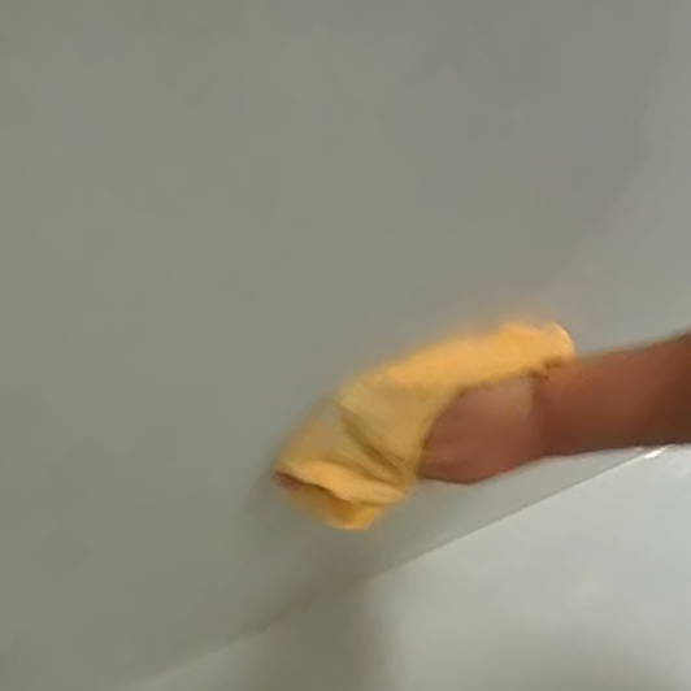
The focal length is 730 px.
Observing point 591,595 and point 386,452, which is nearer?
point 386,452

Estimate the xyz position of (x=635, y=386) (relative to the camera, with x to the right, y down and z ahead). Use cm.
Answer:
(15.7, 2.2, 39.7)

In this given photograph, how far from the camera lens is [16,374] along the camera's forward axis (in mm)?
695

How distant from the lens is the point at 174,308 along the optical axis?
2.136 feet

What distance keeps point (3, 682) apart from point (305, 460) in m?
0.444

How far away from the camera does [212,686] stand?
0.740 metres

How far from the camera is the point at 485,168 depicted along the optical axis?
16.79 inches

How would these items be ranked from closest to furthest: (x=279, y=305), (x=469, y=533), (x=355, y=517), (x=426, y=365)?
(x=426, y=365) → (x=355, y=517) → (x=279, y=305) → (x=469, y=533)

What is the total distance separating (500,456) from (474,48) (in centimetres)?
22.5

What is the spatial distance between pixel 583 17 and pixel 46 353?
567mm

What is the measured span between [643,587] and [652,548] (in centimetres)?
3.9

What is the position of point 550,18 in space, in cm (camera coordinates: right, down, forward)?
(9.6, -15.3, 34.3)

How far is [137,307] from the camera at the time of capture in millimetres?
656

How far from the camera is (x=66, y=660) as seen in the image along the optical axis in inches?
27.46

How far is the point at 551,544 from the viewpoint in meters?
0.694

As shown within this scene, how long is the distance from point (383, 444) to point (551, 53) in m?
0.216

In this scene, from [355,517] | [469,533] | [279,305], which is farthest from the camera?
[469,533]

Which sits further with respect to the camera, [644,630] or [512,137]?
[644,630]

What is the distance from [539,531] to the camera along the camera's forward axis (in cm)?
69.2

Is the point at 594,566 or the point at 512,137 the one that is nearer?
the point at 512,137

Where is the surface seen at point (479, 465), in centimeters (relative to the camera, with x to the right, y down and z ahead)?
(7.8, 7.0, 42.7)

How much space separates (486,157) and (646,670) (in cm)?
53.9

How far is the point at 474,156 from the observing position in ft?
1.393
